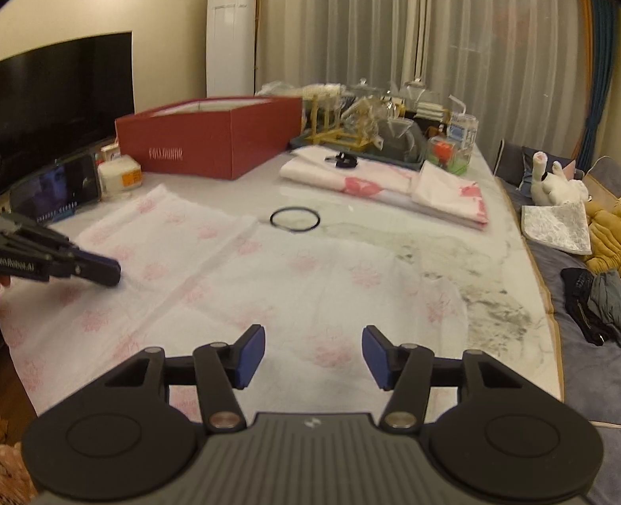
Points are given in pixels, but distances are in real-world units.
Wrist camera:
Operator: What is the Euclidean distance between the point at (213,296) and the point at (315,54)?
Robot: 2.429 metres.
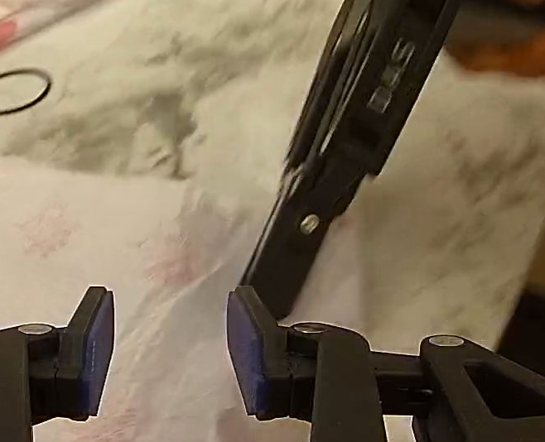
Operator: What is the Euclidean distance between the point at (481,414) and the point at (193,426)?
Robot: 0.145 metres.
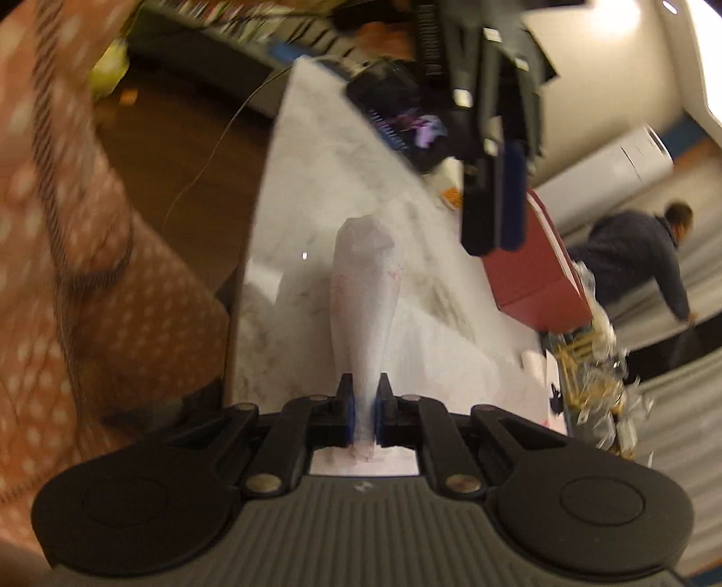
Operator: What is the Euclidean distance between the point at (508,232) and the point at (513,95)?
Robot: 0.083 metres.
